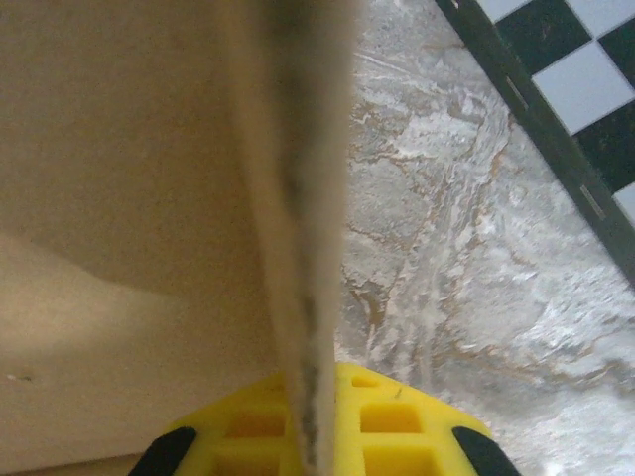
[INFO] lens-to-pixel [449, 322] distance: 25.6 centimeters
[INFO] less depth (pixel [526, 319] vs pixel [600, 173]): Pixel [600, 173]
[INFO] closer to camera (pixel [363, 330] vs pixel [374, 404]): Pixel [374, 404]
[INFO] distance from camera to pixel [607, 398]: 23.9 centimeters
